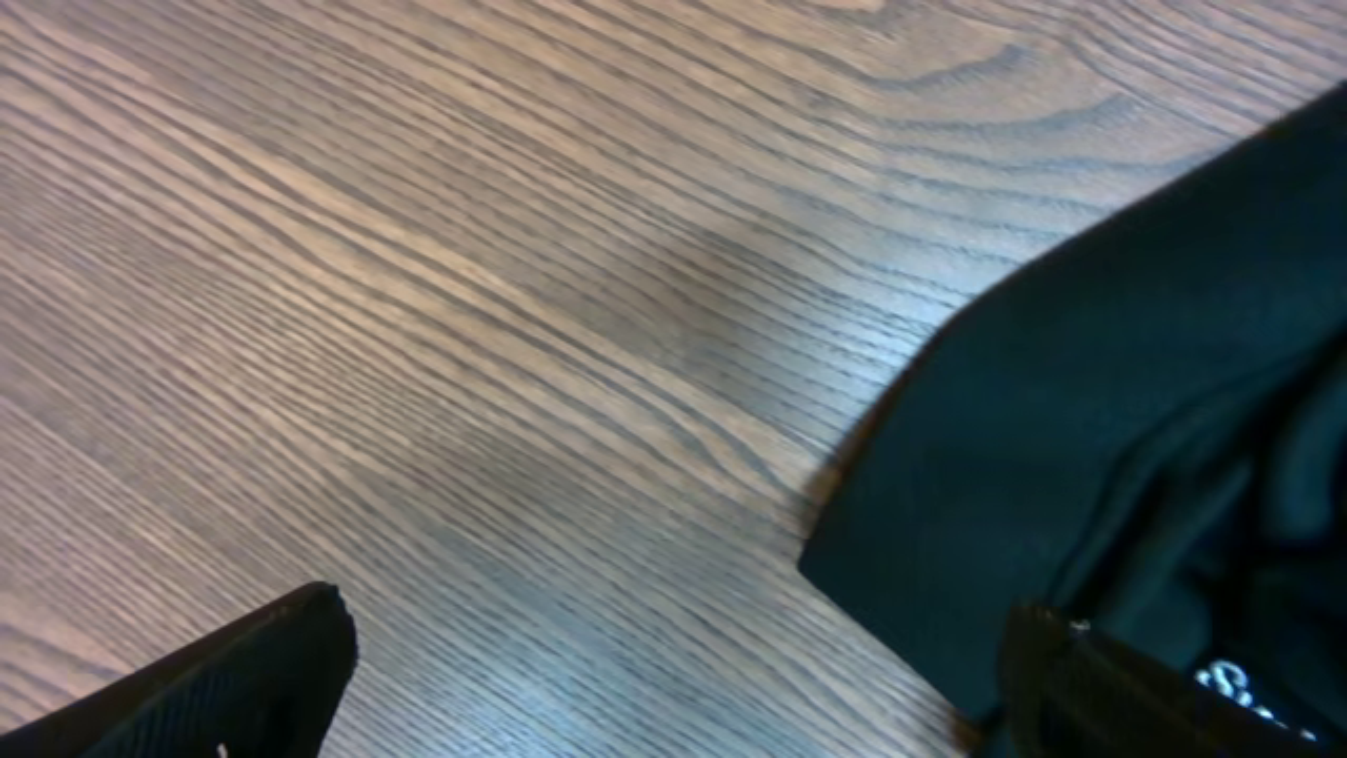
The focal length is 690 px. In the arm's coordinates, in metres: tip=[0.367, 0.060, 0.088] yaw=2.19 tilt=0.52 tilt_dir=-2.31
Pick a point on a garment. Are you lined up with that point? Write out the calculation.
Garment: at (1097, 474)
Going straight down, the gripper lands at: (714, 523)
Offset right in the image ≈ 0.097 m
Offset up in the image ≈ 0.016 m
Image right, in the arm's axes = (cos(yaw), sin(yaw)) = (cos(2.19), sin(2.19)) = (-0.580, 0.814)
Image up, in the arm's axes = (-sin(yaw), cos(yaw)) = (-0.814, -0.580)
Move = offset right × image right + offset up × image up = 0.097 × (-0.580, 0.814) + 0.016 × (-0.814, -0.580) = (-0.069, 0.070) m
Goal = tip + move = (0.367, 0.060) + (-0.069, 0.070) = (0.298, 0.130) m
Length of the move = √((-0.069)² + 0.070²) = 0.098 m
Lined up (within 0.02 m)? 0.098 ≥ 0.02, so no
